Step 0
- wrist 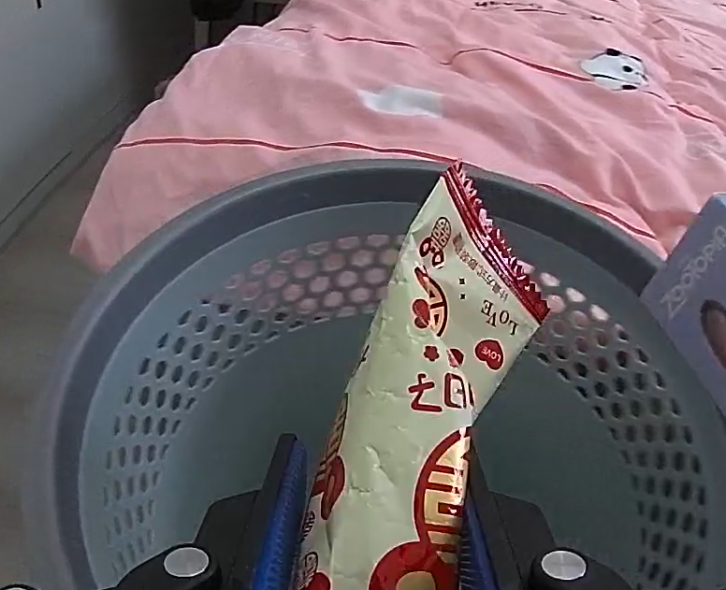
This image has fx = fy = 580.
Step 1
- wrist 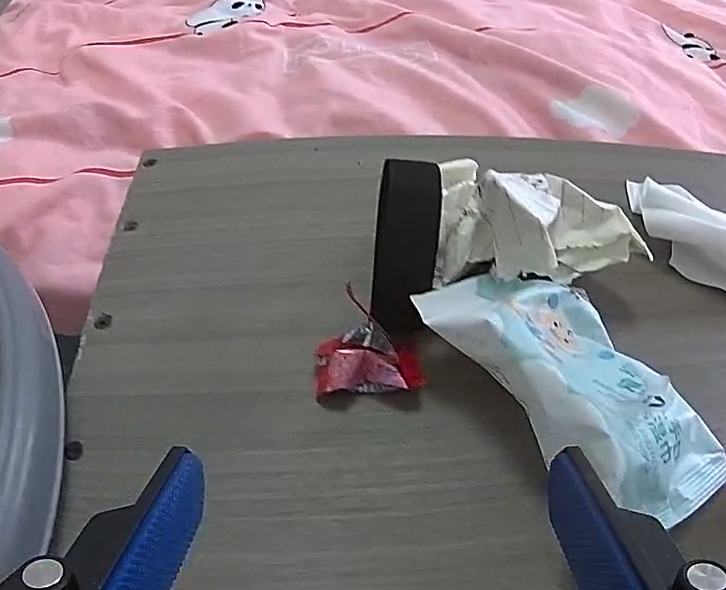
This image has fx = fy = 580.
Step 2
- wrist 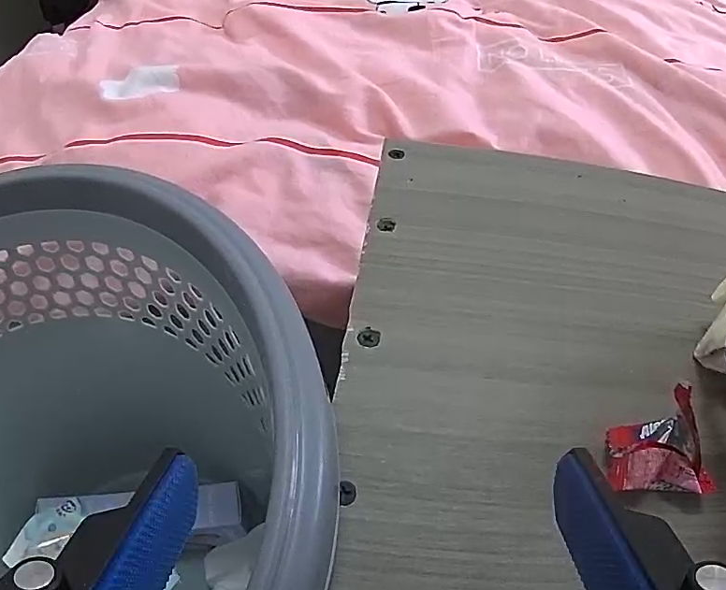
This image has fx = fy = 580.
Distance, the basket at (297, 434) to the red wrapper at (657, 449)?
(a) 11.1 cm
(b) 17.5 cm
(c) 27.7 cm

(a) 11.1 cm

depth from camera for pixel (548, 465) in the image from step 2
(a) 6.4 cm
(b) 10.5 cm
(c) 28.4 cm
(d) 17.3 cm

(d) 17.3 cm

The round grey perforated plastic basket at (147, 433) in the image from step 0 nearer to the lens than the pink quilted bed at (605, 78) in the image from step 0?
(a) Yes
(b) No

(a) Yes

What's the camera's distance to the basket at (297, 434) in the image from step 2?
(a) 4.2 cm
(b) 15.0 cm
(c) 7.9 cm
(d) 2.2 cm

(b) 15.0 cm

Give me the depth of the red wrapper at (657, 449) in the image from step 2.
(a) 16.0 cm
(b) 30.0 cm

(a) 16.0 cm

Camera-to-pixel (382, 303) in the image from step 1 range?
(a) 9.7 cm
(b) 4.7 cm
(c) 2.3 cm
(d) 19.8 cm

(d) 19.8 cm

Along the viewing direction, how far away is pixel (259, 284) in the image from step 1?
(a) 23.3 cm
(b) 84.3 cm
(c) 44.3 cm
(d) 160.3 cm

(a) 23.3 cm

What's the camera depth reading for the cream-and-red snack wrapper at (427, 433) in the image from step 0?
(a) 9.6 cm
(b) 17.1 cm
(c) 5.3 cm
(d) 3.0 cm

(a) 9.6 cm

